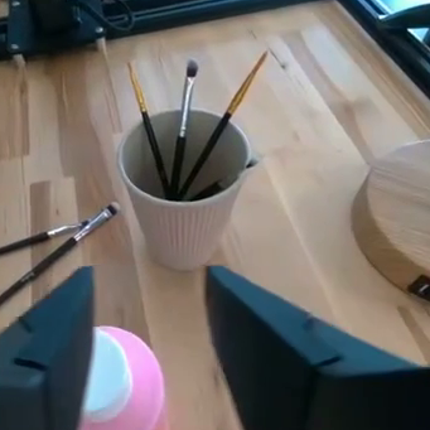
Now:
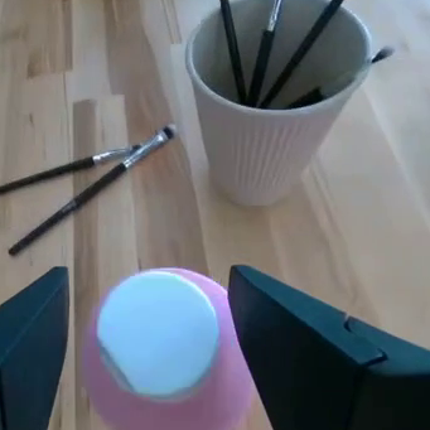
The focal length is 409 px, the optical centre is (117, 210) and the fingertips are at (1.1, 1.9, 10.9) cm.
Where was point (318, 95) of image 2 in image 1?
[217, 187]
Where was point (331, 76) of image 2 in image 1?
[225, 173]
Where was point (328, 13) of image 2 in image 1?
[220, 127]
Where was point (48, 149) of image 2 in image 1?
[8, 225]
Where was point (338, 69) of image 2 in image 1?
[230, 168]
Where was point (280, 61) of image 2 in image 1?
[191, 160]
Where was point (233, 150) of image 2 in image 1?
[160, 230]
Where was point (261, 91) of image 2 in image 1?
[179, 181]
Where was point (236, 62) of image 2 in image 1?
[159, 160]
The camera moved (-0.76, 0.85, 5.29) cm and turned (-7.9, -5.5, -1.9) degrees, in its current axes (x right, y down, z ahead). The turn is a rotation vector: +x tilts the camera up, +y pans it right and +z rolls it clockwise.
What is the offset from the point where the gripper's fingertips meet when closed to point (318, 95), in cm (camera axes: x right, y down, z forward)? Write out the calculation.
Same point in image 1: (217, 187)
Lens distortion: small
Without the rotation = (217, 187) rotated by (7.9, 5.5, 1.9) degrees = (264, 132)
Shift in x = 264 - 318 = -54 px
Pixels from centre = 264 - 117 = 147 px
Depth = (focal length * move right - pixels from centre * move ahead) / shift = (409 * (-0.76) - 147 * 5.29) / (-54) = (-310.84 - 777.63) / (-54) = -1088.47 / (-54) = 20.2 cm
Right of the camera = (x - centre x) * depth / focal length = (318 - 117) * 20.2 / 409 = 9.9 cm
Down from the camera = (y - centre y) * depth / focal length = (95 - 210) * 20.2 / 409 = -5.7 cm
Offset = (right, down, depth) - fingertips = (9.9, -5.7, 20.2) - (1.1, 1.9, 10.9) = (8.8, -7.6, 9.3) cm
Is that point where the fingertips would close? no
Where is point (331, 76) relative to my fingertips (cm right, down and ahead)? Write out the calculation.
Same point in image 1: (225, 173)
Lens distortion: small
Without the rotation = (225, 173) rotated by (7.9, 5.5, 1.9) degrees = (273, 117)
Shift in x = 273 - 331 = -58 px
Pixels from centre = 273 - 117 = 156 px
Depth = (focal length * move right - pixels from centre * move ahead) / shift = (409 * (-0.76) - 156 * 5.29) / (-58) = (-310.84 - 825.24) / (-58) = -1136.08 / (-58) = 19.6 cm
Right of the camera = (x - centre x) * depth / focal length = (331 - 117) * 19.6 / 409 = 10.3 cm
Down from the camera = (y - centre y) * depth / focal length = (76 - 210) * 19.6 / 409 = -6.4 cm
Offset = (right, down, depth) - fingertips = (10.3, -6.4, 19.6) - (1.1, 1.9, 10.9) = (9.2, -8.3, 8.7) cm
Is that point where the fingertips would close? no
